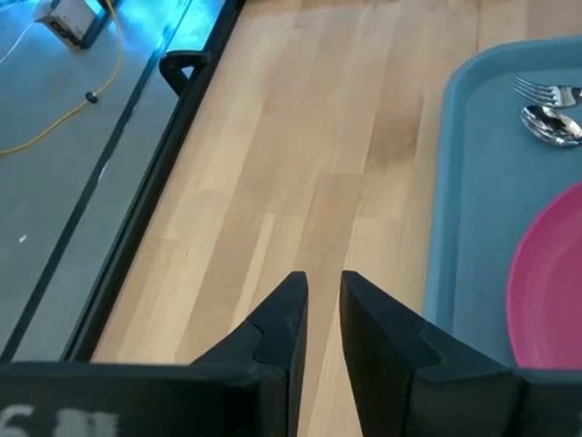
| which farther the point at (157, 177) vs the fork at pixel (572, 92) | point at (157, 177) |
| deeper object, the point at (540, 136) vs the point at (404, 124) | point at (404, 124) |
| which farther the point at (60, 200) vs the point at (348, 323) | point at (60, 200) |
| farther from viewpoint the point at (464, 293) vs the point at (280, 60) | point at (280, 60) |
| point-to-point distance the fork at pixel (572, 92)–the point at (404, 124) (inches) | 6.0 |
